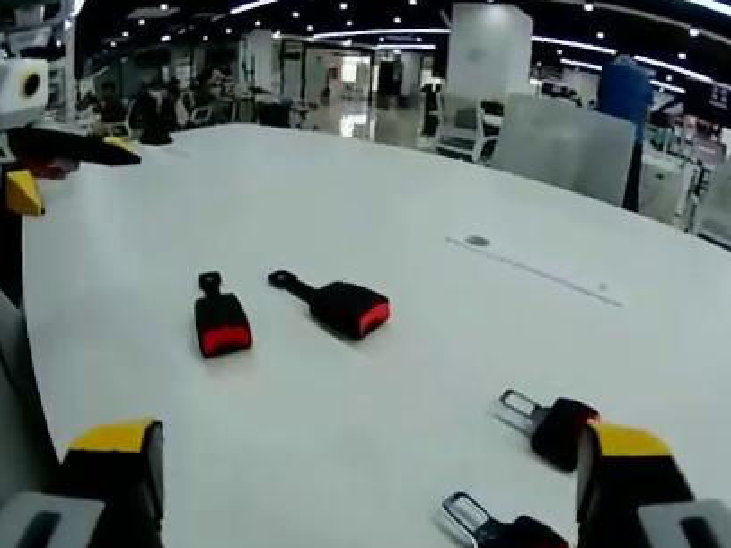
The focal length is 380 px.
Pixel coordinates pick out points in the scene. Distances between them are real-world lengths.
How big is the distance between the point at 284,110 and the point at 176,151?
15.443 feet

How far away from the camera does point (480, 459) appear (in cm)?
24.1

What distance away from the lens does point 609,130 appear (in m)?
0.908

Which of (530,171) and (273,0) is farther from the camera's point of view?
(273,0)

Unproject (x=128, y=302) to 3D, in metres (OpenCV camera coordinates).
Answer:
(-0.268, 0.035, 0.371)

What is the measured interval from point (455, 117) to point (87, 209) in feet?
9.506

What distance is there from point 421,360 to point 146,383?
0.799 ft

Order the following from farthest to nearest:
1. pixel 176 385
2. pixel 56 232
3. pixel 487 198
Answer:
1. pixel 487 198
2. pixel 56 232
3. pixel 176 385

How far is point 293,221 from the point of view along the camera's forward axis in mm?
604

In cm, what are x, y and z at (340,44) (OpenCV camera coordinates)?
(-42.9, -408.2, 587.0)

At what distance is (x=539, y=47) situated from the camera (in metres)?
5.397

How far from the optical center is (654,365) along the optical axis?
1.060ft

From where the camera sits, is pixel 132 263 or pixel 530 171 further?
pixel 530 171

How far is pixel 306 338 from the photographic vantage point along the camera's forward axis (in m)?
0.352

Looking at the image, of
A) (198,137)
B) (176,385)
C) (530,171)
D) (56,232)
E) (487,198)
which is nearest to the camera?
(176,385)

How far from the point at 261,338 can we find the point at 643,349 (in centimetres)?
42.2

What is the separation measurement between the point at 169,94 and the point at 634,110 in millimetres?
5950

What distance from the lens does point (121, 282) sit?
15.92 inches

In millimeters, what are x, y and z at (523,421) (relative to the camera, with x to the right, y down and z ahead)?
(127, 119, 272)

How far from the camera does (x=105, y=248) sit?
0.482 meters

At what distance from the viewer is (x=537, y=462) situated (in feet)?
0.771

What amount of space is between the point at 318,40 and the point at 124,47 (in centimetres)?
353.6

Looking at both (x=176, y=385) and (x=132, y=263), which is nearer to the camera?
(x=176, y=385)
